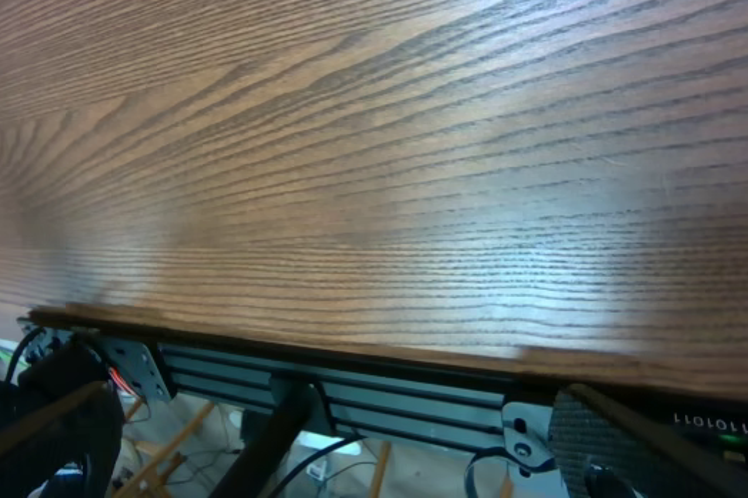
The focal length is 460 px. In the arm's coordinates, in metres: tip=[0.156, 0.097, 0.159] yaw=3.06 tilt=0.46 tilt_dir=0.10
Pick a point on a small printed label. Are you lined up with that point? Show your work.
Small printed label: pixel (721, 425)
Where the gripper would land: (488, 159)
Gap right in the image ≈ 0.121 m
Gap up in the image ≈ -0.090 m
Image right, in the arm's axes = (cos(yaw), sin(yaw)) = (cos(3.06), sin(3.06)) = (-0.997, 0.082)
Image up, in the arm's axes = (-sin(yaw), cos(yaw)) = (-0.082, -0.997)
Move = gap right × image right + gap up × image up = 0.121 × (-0.997, 0.082) + (-0.090) × (-0.082, -0.997) = (-0.113, 0.100) m
Target = tip + move = (0.156, 0.097) + (-0.113, 0.100) = (0.043, 0.197) m
Length of the move = √((-0.113)² + 0.100²) = 0.151 m
Lined up (within 0.02 m)? 0.151 ≥ 0.02, so no
